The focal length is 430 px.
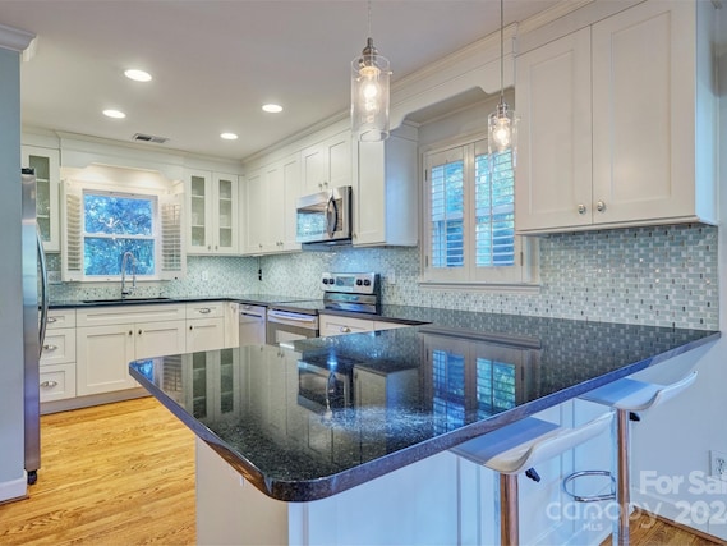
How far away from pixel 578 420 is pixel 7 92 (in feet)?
10.2

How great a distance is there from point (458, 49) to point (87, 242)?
3.80 m

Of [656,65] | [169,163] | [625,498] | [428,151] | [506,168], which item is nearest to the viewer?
[625,498]

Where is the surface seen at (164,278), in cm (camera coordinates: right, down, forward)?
(-207, 5, 448)

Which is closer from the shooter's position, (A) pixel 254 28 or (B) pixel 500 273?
(A) pixel 254 28

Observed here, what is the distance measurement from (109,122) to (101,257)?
140cm

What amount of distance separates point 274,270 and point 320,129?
6.30 feet

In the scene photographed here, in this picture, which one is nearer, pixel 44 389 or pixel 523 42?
pixel 523 42

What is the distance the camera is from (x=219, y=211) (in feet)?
15.7

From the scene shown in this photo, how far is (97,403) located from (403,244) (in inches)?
119

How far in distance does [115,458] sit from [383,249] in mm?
2322

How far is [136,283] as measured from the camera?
4430mm

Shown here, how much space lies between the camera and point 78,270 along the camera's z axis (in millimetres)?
4011

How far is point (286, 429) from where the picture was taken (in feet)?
2.42

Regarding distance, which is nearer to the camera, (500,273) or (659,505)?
(659,505)

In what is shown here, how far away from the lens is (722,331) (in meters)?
1.81

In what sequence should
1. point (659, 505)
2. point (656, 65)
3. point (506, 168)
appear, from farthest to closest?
1. point (506, 168)
2. point (659, 505)
3. point (656, 65)

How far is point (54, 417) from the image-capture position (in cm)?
348

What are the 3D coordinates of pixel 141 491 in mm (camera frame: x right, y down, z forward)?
(-1157, 1137, 2248)

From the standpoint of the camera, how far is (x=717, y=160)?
5.94 ft

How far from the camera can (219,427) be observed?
29.7 inches

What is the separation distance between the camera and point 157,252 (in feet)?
15.1

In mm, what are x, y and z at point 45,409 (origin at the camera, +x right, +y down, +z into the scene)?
(-2612, 1122, 3546)
